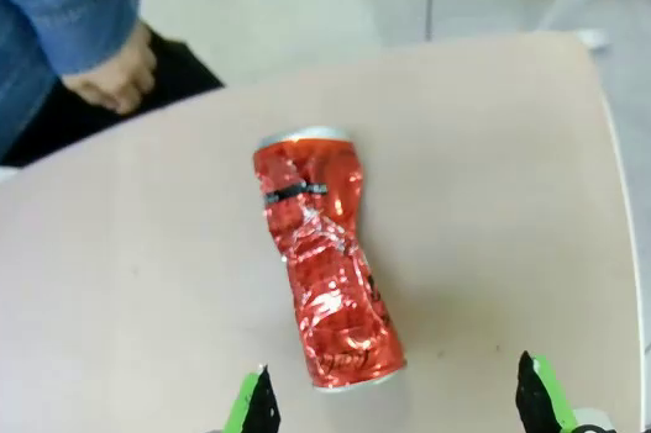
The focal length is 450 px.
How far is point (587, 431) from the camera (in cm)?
9.5
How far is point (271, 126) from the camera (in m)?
0.246
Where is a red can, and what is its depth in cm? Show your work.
Position in the image: (308, 169)
Edges: (299, 129), (356, 383)
Apparent span = √((356 - 299)² + (383 - 129)²) = 260 px
Physical span ≈ 12.3 cm
Distance = focal length × physical span / apparent span = 450 × 12.3 / 260 = 21.3 cm
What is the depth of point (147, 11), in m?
1.063
